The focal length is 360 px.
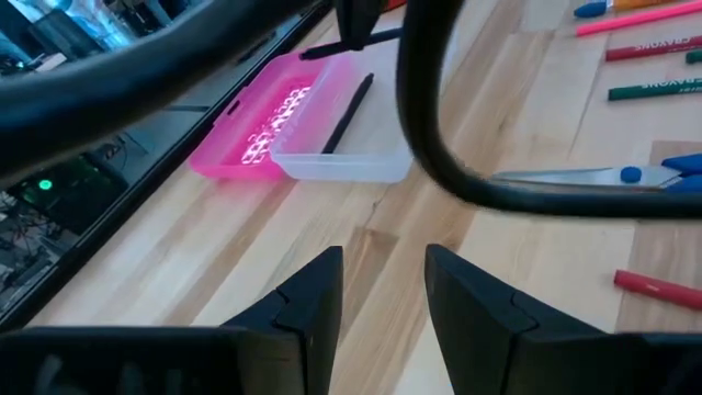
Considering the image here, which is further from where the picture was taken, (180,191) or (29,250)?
(29,250)

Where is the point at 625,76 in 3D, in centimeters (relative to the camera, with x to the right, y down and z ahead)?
(20.7, -9.5, 26.7)

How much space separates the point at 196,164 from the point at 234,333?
15.88 inches

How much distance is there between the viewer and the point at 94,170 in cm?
235.4

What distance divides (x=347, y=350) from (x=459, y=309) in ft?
0.514

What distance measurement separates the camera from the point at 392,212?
0.903ft

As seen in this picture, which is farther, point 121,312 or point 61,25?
point 61,25

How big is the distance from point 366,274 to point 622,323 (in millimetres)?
144

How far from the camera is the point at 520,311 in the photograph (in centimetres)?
6.5

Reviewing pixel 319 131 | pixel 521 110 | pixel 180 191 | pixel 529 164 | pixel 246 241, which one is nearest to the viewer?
pixel 529 164

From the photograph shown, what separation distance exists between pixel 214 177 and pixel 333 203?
17.6 cm

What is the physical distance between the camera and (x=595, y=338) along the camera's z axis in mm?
41

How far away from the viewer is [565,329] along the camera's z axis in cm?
5.8

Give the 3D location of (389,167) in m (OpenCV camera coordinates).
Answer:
(0.028, -0.026, 0.274)

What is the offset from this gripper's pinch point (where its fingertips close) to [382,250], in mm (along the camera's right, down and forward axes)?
(11, 17, 146)

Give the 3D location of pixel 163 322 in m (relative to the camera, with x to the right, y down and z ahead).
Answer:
(-0.160, 0.103, 0.299)

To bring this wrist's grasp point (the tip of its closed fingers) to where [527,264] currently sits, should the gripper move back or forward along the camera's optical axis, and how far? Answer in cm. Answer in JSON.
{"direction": "forward", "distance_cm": 9.7}

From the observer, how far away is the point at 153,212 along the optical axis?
1.410ft

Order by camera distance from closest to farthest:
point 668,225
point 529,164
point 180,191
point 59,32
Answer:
point 668,225, point 529,164, point 180,191, point 59,32

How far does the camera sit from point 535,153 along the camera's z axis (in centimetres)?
25.5

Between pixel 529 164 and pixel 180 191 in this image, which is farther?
pixel 180 191

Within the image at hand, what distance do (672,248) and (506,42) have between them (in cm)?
25.7

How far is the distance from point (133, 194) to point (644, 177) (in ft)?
1.680

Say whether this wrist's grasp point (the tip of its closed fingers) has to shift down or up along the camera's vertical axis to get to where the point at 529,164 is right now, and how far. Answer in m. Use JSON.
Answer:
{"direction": "up", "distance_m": 0.045}

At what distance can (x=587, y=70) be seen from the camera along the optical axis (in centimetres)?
28.8

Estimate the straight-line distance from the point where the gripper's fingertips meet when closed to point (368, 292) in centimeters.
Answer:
13.5

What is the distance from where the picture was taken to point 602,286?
0.600 feet
